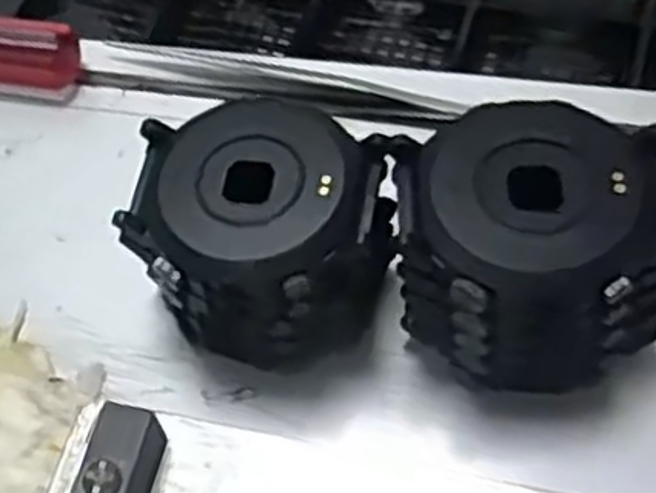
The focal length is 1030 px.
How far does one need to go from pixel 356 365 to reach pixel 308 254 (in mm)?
45

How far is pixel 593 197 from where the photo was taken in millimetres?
211

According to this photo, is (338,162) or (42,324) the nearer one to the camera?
(338,162)

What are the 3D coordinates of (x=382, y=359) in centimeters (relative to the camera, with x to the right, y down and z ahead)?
(1.3, 2.7, 24.7)

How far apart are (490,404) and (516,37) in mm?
264

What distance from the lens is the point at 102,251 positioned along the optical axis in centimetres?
26.9

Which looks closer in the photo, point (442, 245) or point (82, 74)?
point (442, 245)

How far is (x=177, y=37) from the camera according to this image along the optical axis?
0.494 m

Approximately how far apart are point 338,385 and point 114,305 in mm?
62

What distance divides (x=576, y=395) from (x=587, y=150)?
0.056 metres

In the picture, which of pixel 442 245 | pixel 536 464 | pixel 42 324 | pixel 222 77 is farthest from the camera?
pixel 222 77

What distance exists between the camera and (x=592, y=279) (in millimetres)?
204

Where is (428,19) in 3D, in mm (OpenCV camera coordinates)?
(44, -101, 472)

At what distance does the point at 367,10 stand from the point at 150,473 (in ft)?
1.078

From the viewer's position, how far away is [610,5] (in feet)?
1.542

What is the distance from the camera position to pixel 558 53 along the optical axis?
462 millimetres

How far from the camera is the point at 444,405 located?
0.781 feet

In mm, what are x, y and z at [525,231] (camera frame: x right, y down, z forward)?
(38, -3, 208)

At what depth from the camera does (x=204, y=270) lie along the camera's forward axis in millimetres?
212

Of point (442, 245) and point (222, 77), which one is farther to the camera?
point (222, 77)

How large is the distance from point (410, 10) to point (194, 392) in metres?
0.286

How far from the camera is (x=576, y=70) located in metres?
0.463

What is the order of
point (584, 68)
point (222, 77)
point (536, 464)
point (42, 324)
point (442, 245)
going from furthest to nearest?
point (584, 68) → point (222, 77) → point (42, 324) → point (536, 464) → point (442, 245)
